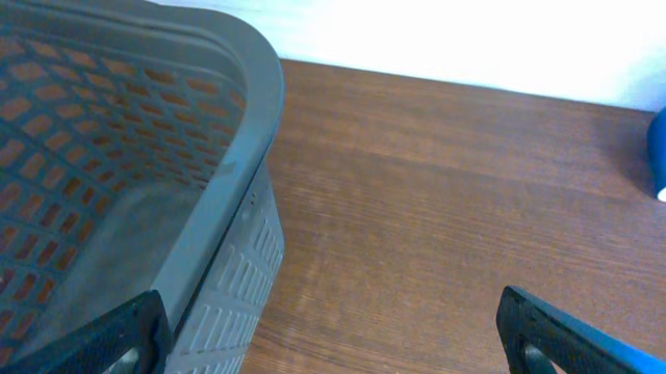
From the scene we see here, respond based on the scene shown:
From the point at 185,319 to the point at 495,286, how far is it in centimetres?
36.3

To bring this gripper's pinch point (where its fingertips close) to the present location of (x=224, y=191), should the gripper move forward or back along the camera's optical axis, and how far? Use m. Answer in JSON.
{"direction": "forward", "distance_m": 0.050}

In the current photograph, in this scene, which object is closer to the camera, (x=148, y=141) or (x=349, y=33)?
(x=148, y=141)

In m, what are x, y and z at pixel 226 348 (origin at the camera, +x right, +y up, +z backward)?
(-0.088, -0.132, -0.275)

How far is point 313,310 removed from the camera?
1.290 feet

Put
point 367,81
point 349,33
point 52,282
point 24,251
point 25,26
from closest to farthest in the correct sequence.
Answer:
point 25,26 → point 24,251 → point 52,282 → point 349,33 → point 367,81

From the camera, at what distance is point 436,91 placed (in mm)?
518

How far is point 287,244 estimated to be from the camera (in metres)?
0.43

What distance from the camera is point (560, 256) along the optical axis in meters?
0.40

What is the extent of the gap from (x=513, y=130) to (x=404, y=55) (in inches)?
7.59

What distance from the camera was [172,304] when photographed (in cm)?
12.4

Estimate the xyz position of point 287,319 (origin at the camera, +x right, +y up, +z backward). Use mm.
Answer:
(-53, -152, -391)

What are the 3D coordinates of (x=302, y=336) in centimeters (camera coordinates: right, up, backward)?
(-3.5, -16.8, -38.2)

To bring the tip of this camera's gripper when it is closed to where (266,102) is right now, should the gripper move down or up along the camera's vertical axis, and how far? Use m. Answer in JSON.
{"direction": "up", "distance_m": 0.076}

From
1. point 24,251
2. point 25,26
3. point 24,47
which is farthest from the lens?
point 24,251

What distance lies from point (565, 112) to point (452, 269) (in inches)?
11.62

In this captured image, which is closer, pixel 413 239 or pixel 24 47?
pixel 24 47

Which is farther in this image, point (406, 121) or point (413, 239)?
point (406, 121)

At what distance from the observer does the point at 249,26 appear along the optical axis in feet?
0.63

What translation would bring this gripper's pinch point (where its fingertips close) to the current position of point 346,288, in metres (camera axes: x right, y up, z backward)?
(0.016, -0.085, -0.306)

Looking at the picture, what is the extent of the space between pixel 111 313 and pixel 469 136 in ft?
1.58

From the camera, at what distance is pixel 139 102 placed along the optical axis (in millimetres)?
292

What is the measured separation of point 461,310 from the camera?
15.01 inches

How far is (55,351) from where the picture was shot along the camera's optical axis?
6.2cm

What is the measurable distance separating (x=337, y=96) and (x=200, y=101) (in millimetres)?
304

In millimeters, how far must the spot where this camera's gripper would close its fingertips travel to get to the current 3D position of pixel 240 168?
81

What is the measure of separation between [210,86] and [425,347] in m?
0.34
